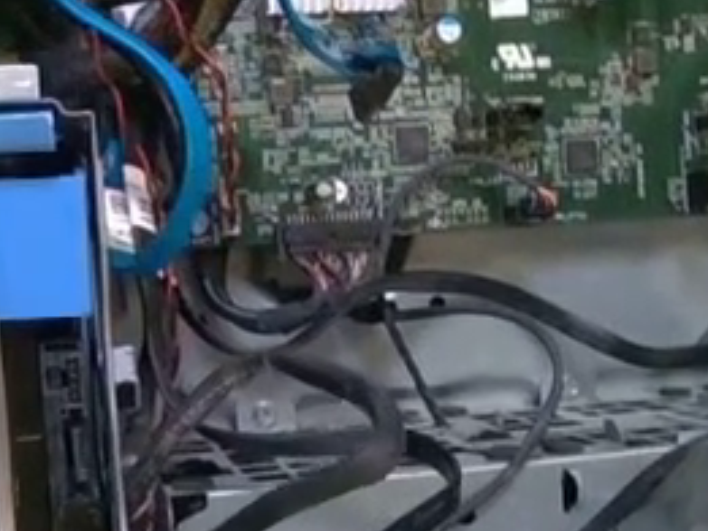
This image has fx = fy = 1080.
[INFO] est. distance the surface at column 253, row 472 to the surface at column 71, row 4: 0.130 m.
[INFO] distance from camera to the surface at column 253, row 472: 0.286 m.
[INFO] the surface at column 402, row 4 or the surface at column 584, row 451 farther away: The surface at column 402, row 4.
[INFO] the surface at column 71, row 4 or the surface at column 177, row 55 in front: The surface at column 71, row 4.
